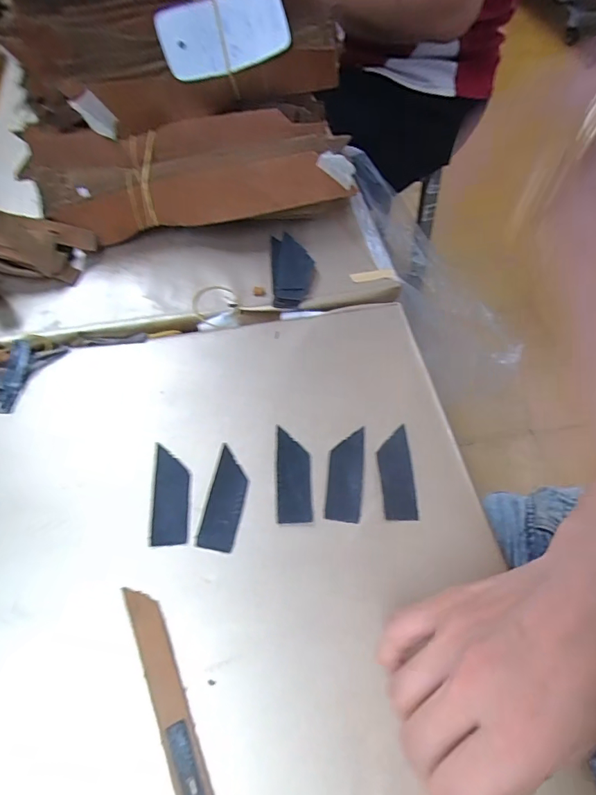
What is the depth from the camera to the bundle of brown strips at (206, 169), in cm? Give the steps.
Edge pixels: (27, 169), (342, 148)
Real size across the line of sight ≈ 26.8 cm
Apparent size = √((342 − 27)² + (169 − 148)²) = 316 px
Focal length ≈ 450 px
Distance from the camera = focal length × real size / apparent size = 450 × 26.8 / 316 = 38.2 cm
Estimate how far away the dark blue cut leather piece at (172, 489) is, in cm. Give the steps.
Edge pixels: (162, 445), (157, 547)
Real size across the line of sight ≈ 6.4 cm
Apparent size = √((162 − 157)² + (547 − 445)²) = 102 px
Distance from the camera = focal length × real size / apparent size = 450 × 6.4 / 102 = 28.2 cm
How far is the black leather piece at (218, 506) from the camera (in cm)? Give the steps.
Edge pixels: (227, 445), (199, 547)
Real size across the line of sight ≈ 6.7 cm
Apparent size = √((227 − 199)² + (547 − 445)²) = 106 px
Distance from the camera = focal length × real size / apparent size = 450 × 6.7 / 106 = 28.4 cm
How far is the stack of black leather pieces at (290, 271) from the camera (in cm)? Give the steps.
Edge pixels: (287, 233), (291, 309)
Real size across the line of sight ≈ 6.4 cm
Apparent size = √((291 − 287)² + (309 − 233)²) = 76 px
Distance from the camera = focal length × real size / apparent size = 450 × 6.4 / 76 = 37.9 cm
